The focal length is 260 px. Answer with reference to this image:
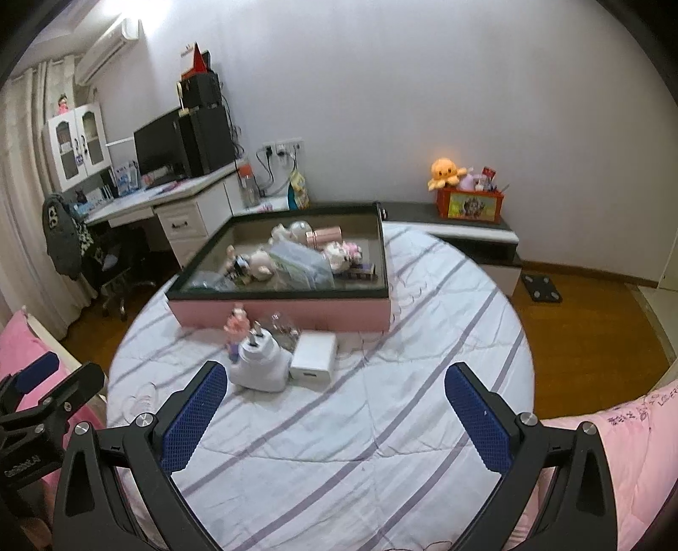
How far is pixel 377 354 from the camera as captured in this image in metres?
0.26

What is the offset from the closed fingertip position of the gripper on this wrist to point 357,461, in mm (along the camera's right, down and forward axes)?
(17, 99, 46)

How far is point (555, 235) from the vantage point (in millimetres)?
1231

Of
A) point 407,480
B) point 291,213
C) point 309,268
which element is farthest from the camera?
point 291,213

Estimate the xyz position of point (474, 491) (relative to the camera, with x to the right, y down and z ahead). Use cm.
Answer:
(10.8, 15.4, 13.4)

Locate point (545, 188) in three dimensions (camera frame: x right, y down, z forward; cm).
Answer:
(126.0, -60.8, 108.7)

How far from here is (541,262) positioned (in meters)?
1.37

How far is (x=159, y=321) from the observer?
326 mm

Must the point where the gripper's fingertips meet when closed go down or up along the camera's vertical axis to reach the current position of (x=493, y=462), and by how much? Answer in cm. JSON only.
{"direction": "down", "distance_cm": 1.9}

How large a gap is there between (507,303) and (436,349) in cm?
13.8

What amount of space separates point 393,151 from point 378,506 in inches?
56.23

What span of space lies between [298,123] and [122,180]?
163.9cm

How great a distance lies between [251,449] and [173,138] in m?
1.71

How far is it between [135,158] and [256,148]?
1177 millimetres

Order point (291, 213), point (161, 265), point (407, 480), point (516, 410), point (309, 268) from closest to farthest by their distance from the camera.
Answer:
point (407, 480) < point (516, 410) < point (309, 268) < point (291, 213) < point (161, 265)

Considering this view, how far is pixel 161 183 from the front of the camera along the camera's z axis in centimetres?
128.9

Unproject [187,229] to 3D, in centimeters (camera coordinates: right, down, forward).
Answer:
(-72.8, -30.5, 112.2)

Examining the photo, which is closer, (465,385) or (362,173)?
(465,385)

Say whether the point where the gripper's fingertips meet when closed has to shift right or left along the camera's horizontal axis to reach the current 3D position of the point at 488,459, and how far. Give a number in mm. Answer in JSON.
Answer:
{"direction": "right", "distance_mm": 50}

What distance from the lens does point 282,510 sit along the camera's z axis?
0.471 feet

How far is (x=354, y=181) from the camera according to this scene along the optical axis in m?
1.37

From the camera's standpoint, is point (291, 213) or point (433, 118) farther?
point (433, 118)

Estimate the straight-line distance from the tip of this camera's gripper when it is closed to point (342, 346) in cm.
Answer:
14.6

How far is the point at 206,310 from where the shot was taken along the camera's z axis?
294 millimetres

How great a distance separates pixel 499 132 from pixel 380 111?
2.163 feet

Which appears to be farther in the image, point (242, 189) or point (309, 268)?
point (242, 189)

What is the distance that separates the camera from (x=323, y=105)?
1121 millimetres
